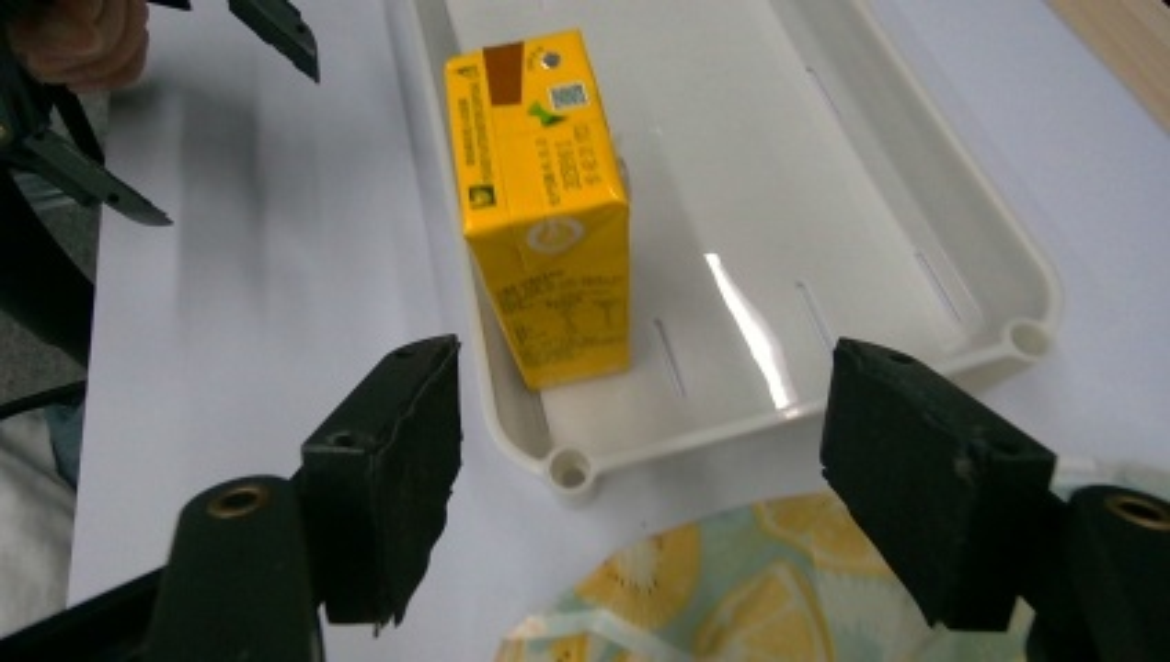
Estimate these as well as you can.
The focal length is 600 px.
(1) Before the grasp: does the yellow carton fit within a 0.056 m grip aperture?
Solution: yes
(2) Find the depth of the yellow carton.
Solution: 0.147 m
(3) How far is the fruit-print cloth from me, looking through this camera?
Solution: 0.147 m
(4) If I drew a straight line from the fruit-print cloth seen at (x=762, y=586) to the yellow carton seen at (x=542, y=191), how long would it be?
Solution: 0.111 m
